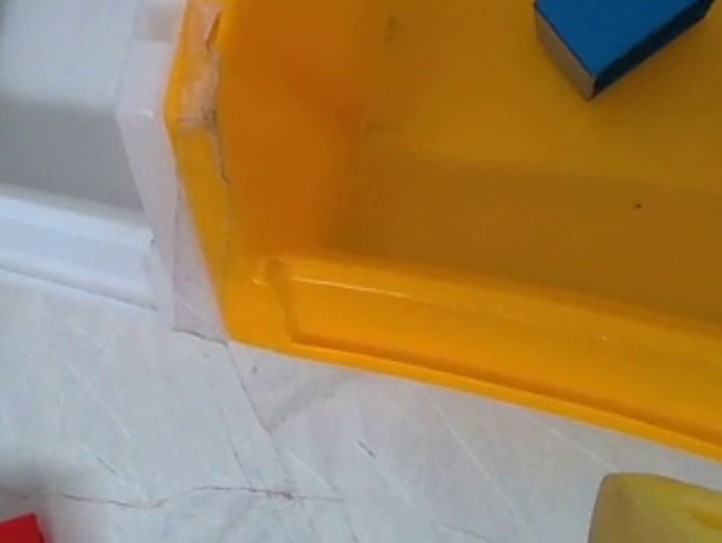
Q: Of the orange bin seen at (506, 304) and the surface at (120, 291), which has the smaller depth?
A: The orange bin seen at (506, 304).
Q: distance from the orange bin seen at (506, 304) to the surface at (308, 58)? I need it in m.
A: 0.062 m.
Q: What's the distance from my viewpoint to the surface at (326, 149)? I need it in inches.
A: 7.6 in.
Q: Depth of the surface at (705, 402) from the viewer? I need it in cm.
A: 16.3 cm.
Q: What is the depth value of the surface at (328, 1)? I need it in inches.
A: 7.0 in.
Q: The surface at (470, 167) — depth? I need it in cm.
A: 20.8 cm.
